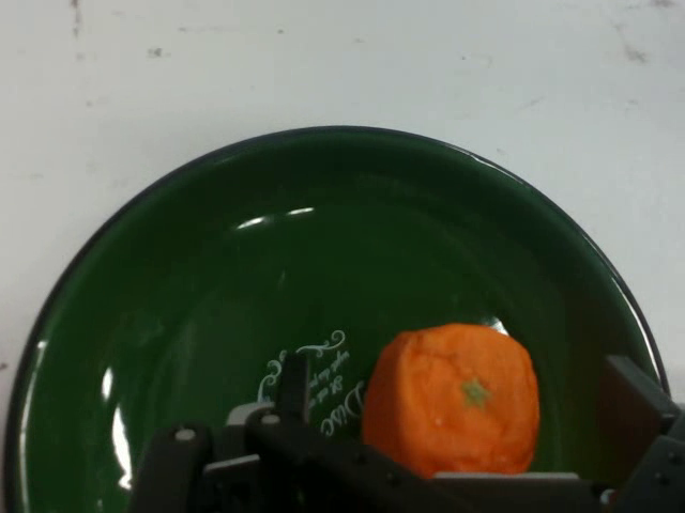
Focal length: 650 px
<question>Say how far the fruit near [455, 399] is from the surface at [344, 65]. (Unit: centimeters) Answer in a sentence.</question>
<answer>It's about 17.8 centimeters.</answer>
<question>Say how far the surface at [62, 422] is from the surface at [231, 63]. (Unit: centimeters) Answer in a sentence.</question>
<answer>It's about 18.0 centimeters.</answer>
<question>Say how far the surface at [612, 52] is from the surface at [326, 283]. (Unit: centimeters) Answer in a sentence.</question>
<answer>It's about 18.7 centimeters.</answer>
